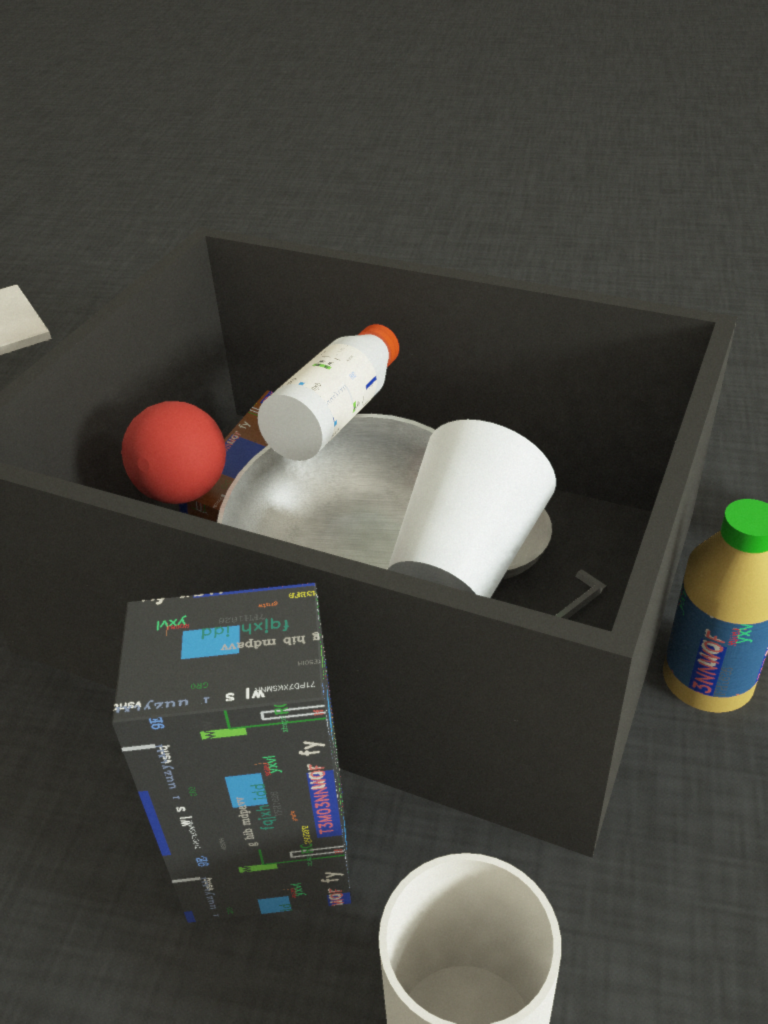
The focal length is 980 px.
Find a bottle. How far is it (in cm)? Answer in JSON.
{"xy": [327, 393], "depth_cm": 59.6}
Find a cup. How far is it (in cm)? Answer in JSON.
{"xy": [472, 506], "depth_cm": 50.6}
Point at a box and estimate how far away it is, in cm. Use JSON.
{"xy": [235, 749], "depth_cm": 42.0}
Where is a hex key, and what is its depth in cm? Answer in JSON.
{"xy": [586, 596], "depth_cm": 66.6}
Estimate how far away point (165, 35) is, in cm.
169.9
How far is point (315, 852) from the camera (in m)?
0.483
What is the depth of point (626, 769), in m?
0.576
